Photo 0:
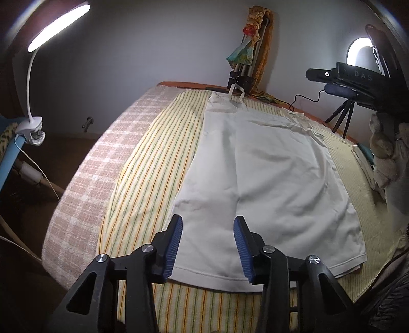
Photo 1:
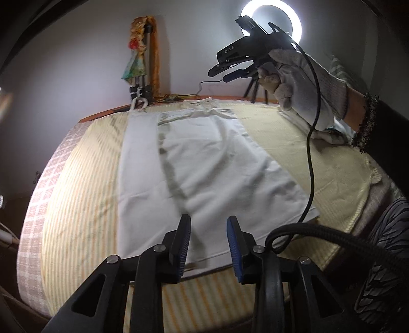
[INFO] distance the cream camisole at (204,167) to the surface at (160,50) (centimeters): 47.7
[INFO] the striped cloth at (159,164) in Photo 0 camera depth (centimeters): 23.4
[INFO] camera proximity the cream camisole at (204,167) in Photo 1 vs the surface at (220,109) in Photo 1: cream camisole at (204,167) in Photo 1
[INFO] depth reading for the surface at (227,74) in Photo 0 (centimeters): 46.8
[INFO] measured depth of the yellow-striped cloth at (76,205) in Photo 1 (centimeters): 18.9
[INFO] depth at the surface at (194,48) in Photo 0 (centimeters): 40.7
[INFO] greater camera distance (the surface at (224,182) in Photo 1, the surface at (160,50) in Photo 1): surface at (160,50) in Photo 1
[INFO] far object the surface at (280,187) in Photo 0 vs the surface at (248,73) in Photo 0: surface at (248,73) in Photo 0
